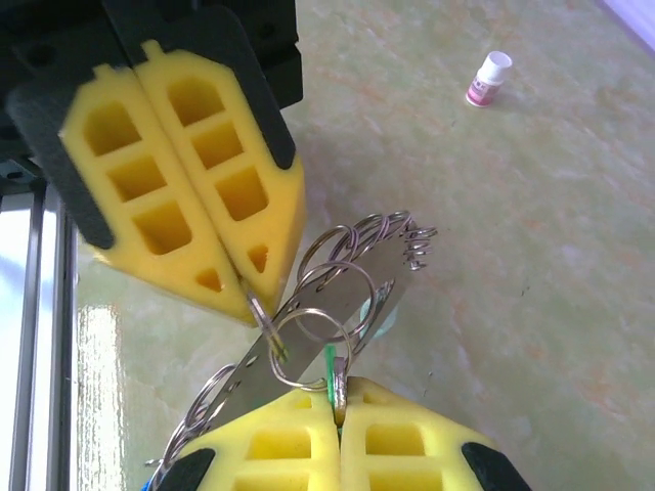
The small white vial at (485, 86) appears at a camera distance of 16.2 inches.
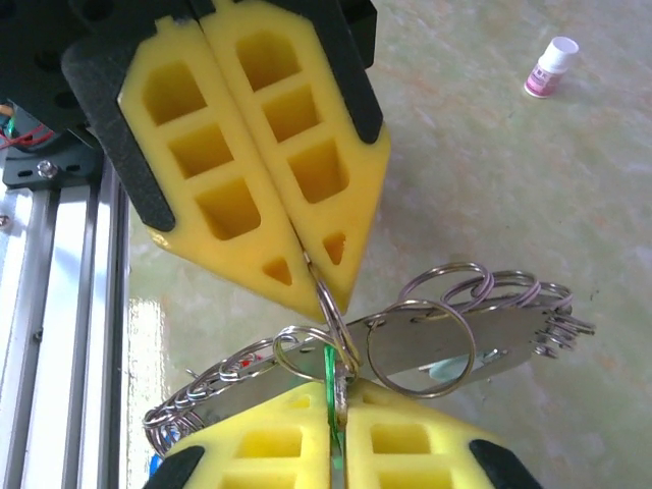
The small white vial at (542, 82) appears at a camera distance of 15.4 inches.
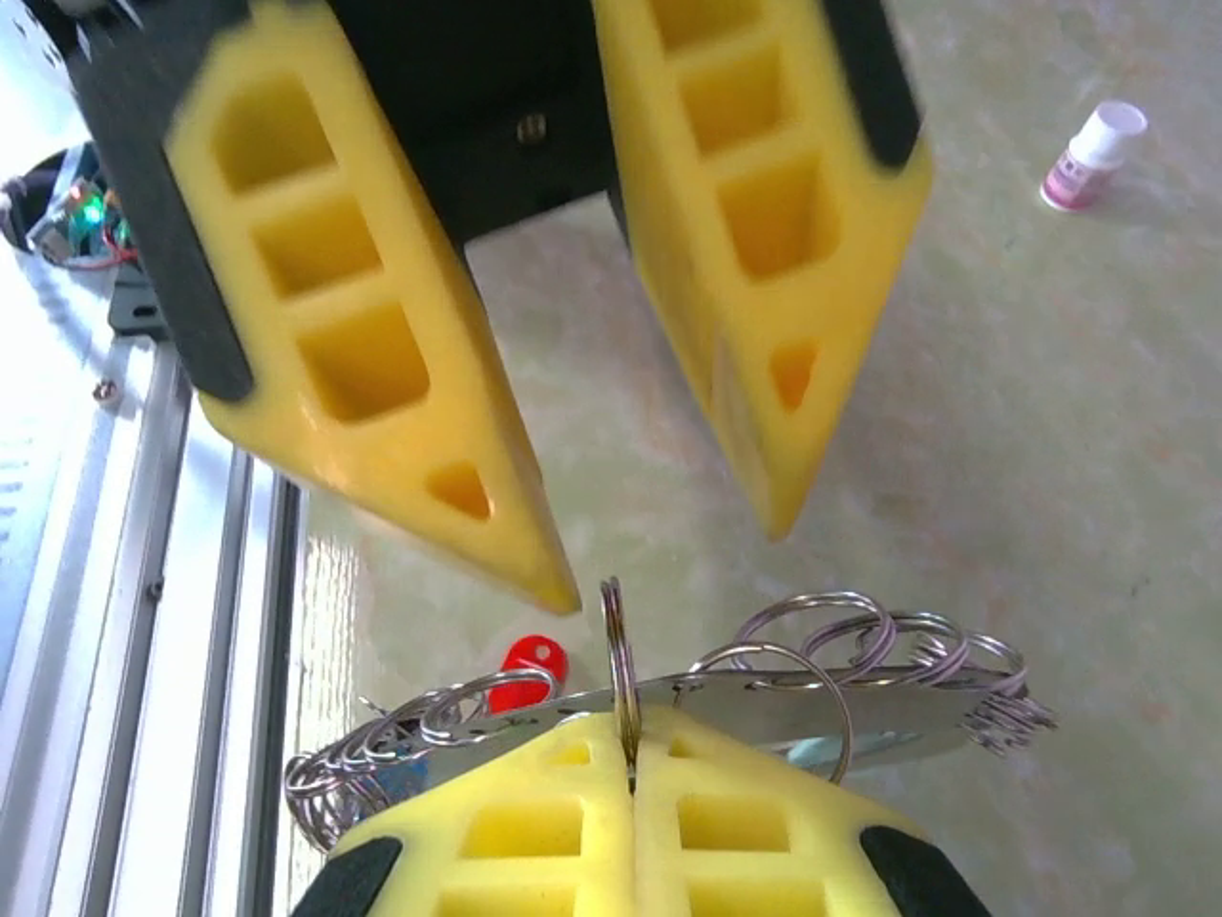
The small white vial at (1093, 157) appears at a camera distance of 14.9 inches.
